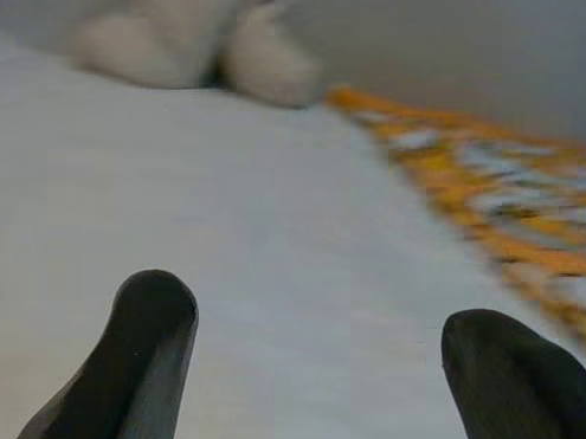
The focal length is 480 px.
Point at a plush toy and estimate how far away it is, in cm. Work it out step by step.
Location: (162, 42)
Edges: (72, 52), (306, 52)
Apparent size = 306 - 72 = 234 px
Real size: about 43.8 cm
Distance from the camera = focal length * real size / apparent size = 480 * 43.8 / 234 = 89.8 cm
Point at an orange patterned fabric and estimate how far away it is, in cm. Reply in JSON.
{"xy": [504, 199], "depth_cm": 72.5}
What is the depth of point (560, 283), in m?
0.494
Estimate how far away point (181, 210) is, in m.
0.476
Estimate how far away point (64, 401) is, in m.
0.065
